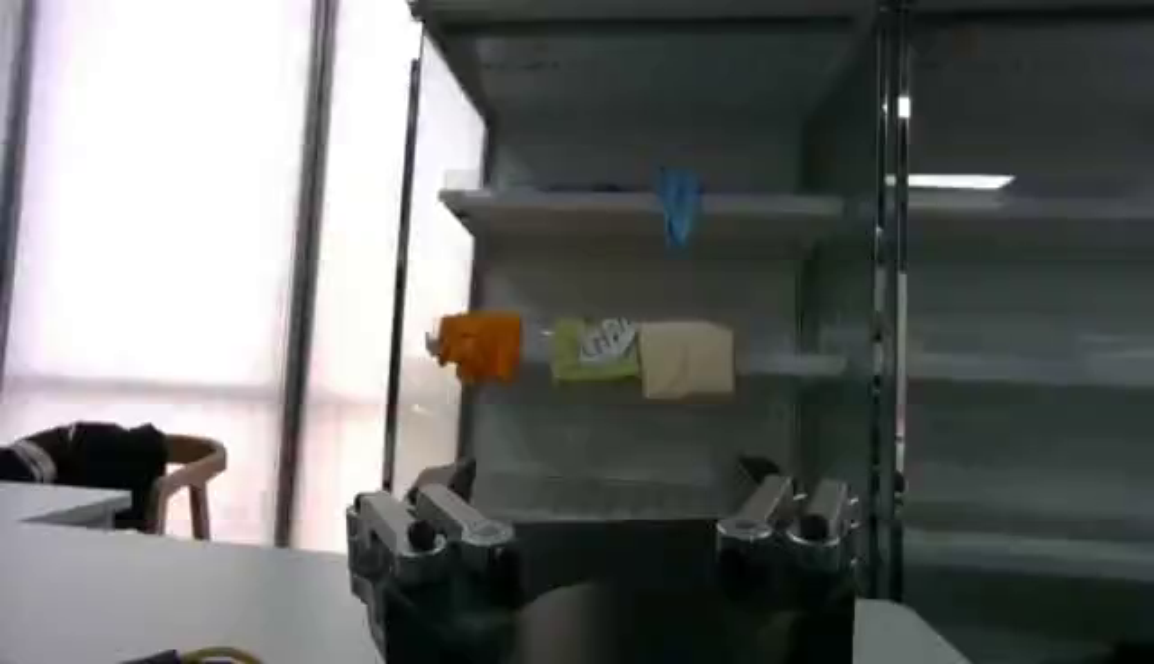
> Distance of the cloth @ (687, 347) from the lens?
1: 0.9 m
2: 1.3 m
2
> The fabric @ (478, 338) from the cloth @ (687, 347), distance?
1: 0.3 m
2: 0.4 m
2
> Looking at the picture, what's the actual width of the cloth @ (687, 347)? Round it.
0.2 m.
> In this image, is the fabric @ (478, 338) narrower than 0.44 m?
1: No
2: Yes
2
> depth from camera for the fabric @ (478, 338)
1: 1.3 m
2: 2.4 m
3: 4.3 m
1
